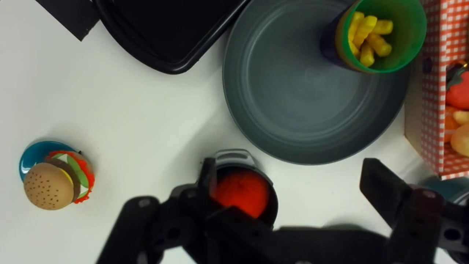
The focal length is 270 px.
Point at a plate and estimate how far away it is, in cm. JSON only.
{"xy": [300, 99], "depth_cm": 39.5}
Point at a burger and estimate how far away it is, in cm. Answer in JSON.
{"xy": [49, 187], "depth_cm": 33.6}
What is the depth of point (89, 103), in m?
0.386
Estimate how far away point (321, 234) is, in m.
0.094
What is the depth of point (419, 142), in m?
0.374
